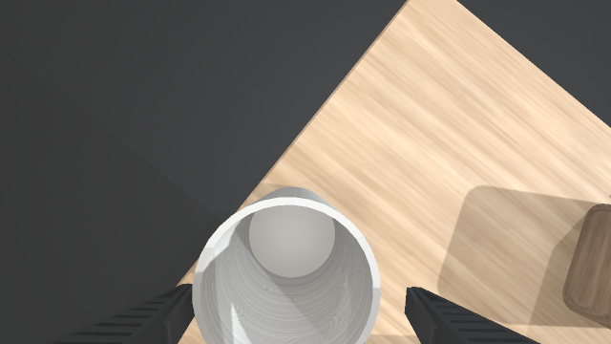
With respect to the fingers, the mug is located on the left.
Looking through the wrist camera, the vertical separation between the gripper's forward line and pixel (397, 193) is 0.8 in up.
Measured from the camera, the mug is 7.2 in away.
Relative to the end effector, pixel (410, 263) falls on the right.
To bring the tool in line with pixel (397, 193), nudge it right.
The approach-axis offset between the TCP and pixel (397, 193) is 3.7 in.
From the end effector fingertips to pixel (466, 247) it is 6.3 in.
